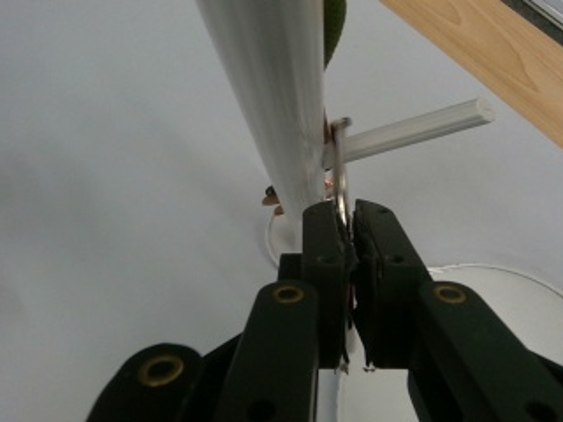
Could you tell me how far apart the white stand post at (264, 97) and pixel (449, 231) really are? Use a full sentence.
The distance of the white stand post at (264, 97) from pixel (449, 231) is about 20.8 cm.
Depth of the white peg from the viewer? Use a full sentence.
The distance between the lens and the white peg is 10.5 cm.
